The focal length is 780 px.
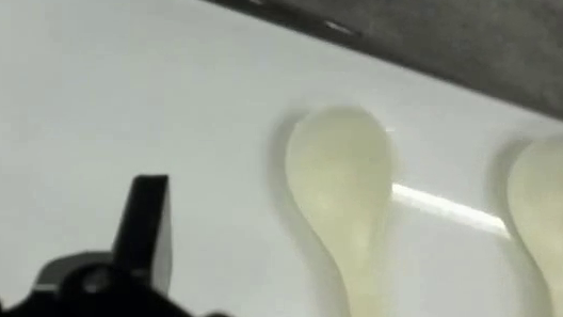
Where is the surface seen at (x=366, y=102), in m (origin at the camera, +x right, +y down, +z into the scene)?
(0.028, -0.019, 0.266)

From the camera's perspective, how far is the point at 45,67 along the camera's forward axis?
0.834ft

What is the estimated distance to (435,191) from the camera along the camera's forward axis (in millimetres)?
274

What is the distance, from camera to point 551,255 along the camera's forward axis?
0.28 meters

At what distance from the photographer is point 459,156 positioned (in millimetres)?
272

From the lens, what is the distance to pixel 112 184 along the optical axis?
26.4 centimetres

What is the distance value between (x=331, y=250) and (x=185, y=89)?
0.245ft

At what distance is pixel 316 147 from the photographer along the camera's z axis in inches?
10.45

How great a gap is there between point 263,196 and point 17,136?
0.09 metres

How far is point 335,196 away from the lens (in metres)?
0.27

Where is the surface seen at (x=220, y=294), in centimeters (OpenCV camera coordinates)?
(-2.2, 4.7, 27.5)

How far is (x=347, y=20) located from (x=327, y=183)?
2.772 ft

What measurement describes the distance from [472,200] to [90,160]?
0.432 feet

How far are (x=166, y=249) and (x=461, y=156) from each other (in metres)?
0.15

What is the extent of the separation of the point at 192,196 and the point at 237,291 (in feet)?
0.12

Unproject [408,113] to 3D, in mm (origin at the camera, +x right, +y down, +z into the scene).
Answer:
(43, -15, 268)

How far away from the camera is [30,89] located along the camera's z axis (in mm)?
255

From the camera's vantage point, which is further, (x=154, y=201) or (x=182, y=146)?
(x=182, y=146)

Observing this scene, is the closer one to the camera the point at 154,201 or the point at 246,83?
the point at 154,201

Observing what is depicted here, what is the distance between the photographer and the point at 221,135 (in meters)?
0.26
